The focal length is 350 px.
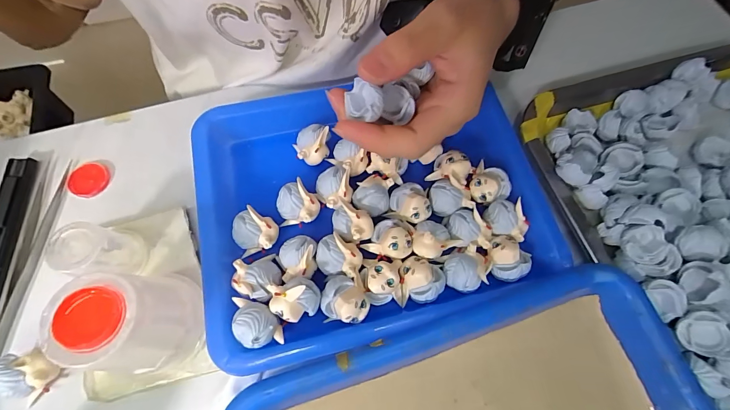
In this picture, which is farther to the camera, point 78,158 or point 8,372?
point 78,158

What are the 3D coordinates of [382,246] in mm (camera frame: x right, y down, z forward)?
(11, 26, 215)

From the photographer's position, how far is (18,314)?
8.32 inches

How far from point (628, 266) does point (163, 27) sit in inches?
14.78

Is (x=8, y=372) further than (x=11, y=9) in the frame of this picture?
No

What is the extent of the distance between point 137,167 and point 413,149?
0.674ft

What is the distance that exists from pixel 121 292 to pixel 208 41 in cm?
21.0

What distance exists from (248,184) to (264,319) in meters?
0.10

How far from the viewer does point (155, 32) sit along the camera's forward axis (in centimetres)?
28.0

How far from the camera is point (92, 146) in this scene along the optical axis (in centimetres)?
25.5

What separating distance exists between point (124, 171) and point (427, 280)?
226 millimetres

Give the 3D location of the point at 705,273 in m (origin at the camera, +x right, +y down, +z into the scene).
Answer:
(0.192, 0.038, 0.195)

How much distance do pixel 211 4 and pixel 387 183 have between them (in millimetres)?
157

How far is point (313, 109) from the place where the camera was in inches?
10.11

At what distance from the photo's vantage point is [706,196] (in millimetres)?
234

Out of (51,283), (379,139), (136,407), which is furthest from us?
(51,283)

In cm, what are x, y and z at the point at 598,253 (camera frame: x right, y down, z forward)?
(14.9, 3.1, 22.1)

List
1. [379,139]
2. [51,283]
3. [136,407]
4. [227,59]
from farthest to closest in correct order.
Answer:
[227,59], [51,283], [136,407], [379,139]

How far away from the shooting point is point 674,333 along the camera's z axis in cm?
20.2

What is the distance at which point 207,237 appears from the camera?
209 mm

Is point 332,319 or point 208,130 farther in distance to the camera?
point 208,130

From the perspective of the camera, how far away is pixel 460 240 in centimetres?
21.8

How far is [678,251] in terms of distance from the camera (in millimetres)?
210
